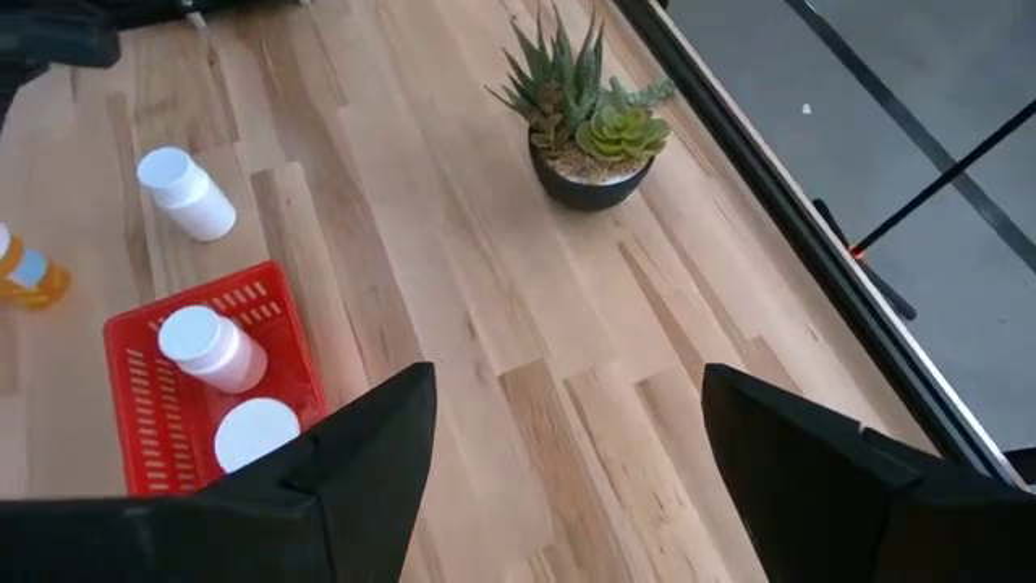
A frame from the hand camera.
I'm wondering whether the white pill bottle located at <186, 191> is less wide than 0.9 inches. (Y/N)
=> N
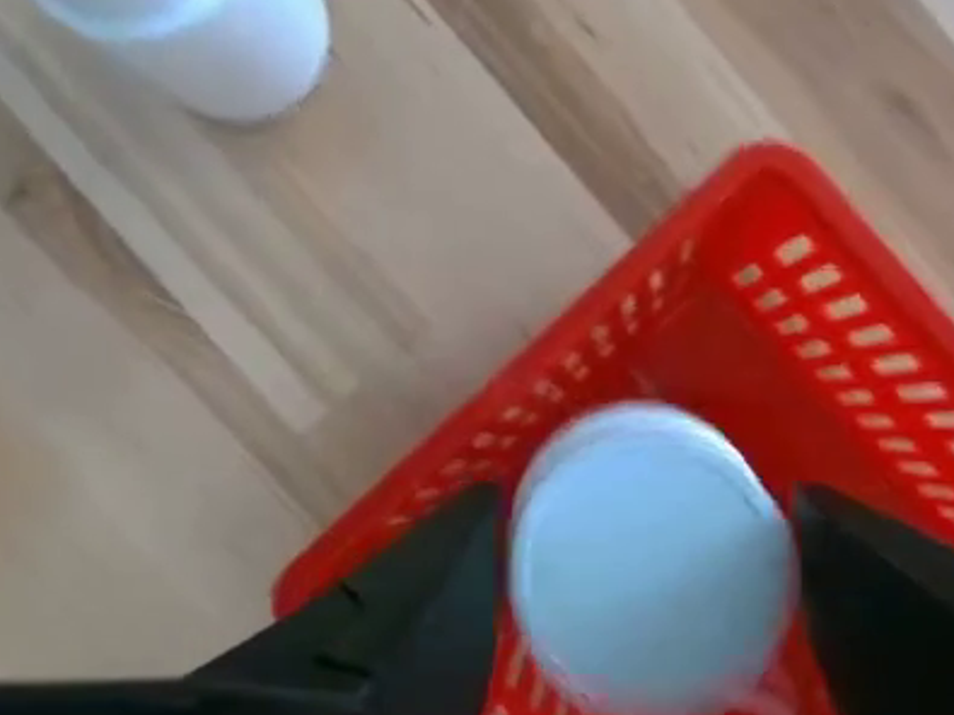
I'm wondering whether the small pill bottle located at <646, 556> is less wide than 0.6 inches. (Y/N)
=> N
